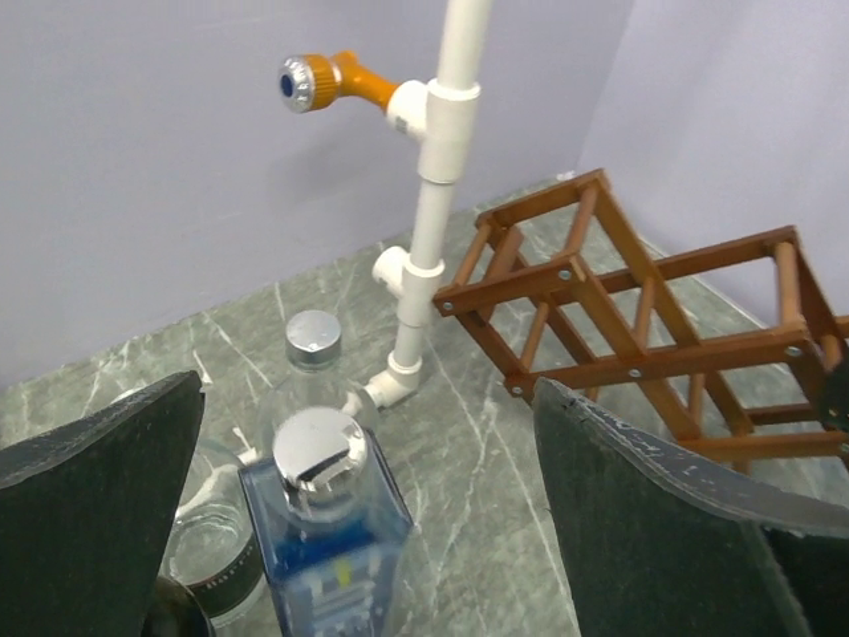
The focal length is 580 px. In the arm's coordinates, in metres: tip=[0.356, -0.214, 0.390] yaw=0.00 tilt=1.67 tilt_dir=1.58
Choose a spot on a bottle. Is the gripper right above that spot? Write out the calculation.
Bottle: at (330, 516)
Spot straight below the gripper: (354, 556)
Gap right in the image ≈ -0.010 m
Gap up in the image ≈ 0.008 m
Image right, in the arm's axes = (cos(yaw), sin(yaw)) = (cos(0.00), sin(0.00)) = (1.000, 0.000)
Image up, in the arm's axes = (-sin(yaw), cos(yaw)) = (0.000, 1.000)
Move = gap right × image right + gap up × image up = -0.010 × (1.000, 0.000) + 0.008 × (0.000, 1.000) = (-0.010, 0.008) m
Goal = tip + move = (0.356, -0.214) + (-0.010, 0.008) = (0.346, -0.206) m
Length of the move = √((-0.010)² + 0.008²) = 0.013 m
Lined up (within 0.02 m)? 0.013 < 0.02, so yes
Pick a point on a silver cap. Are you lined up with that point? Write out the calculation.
Silver cap: at (319, 438)
Spot straight below the gripper: (354, 556)
Gap right in the image ≈ -0.015 m
Gap up in the image ≈ 0.025 m
Image right, in the arm's axes = (cos(yaw), sin(yaw)) = (cos(0.00), sin(0.00)) = (1.000, 0.000)
Image up, in the arm's axes = (-sin(yaw), cos(yaw)) = (0.000, 1.000)
Move = gap right × image right + gap up × image up = -0.015 × (1.000, 0.000) + 0.025 × (0.000, 1.000) = (-0.015, 0.025) m
Goal = tip + move = (0.356, -0.214) + (-0.015, 0.025) = (0.341, -0.189) m
Length of the move = √((-0.015)² + 0.025²) = 0.029 m
Lined up (within 0.02 m)? 0.029 ≥ 0.02, so no
